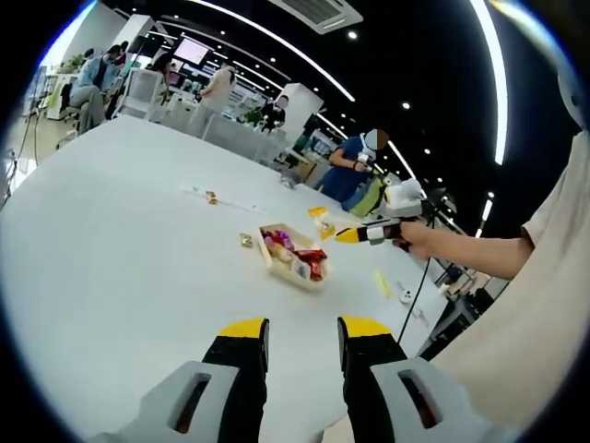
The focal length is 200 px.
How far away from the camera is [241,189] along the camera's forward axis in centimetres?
65.9

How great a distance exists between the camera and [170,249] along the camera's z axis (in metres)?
0.28

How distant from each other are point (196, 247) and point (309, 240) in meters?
0.33

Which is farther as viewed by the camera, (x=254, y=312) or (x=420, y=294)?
(x=420, y=294)

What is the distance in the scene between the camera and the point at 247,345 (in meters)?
0.07

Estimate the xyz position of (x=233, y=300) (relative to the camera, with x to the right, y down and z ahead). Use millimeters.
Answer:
(-106, 117, 284)

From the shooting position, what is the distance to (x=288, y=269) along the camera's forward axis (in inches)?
16.27

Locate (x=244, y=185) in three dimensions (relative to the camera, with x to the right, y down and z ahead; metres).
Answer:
(-0.207, -0.154, 0.702)

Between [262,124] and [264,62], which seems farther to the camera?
[264,62]

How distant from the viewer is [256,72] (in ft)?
14.54

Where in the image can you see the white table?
(111, 257)

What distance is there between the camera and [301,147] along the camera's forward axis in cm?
395.8

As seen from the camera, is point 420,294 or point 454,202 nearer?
point 420,294

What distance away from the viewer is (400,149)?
4.62m

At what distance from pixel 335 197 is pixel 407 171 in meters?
4.63

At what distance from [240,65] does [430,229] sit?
6513 millimetres

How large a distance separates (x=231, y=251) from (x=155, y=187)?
254mm

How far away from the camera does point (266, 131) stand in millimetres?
2810
